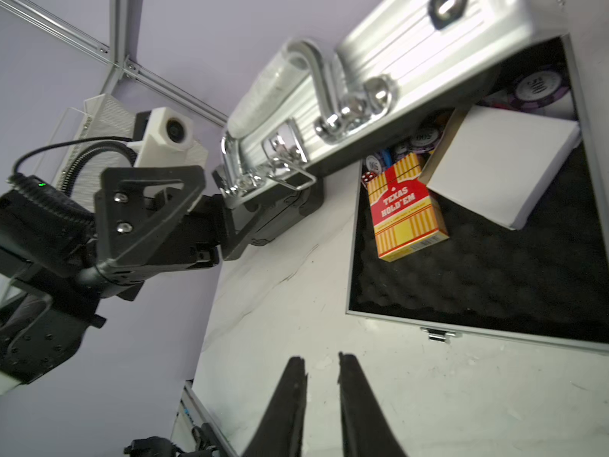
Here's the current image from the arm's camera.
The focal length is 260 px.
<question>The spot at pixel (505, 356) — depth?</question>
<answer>Approx. 182 mm</answer>
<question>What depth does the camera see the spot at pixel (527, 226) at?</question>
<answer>Approx. 182 mm</answer>
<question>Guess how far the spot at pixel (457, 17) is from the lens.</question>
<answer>Approx. 84 mm</answer>
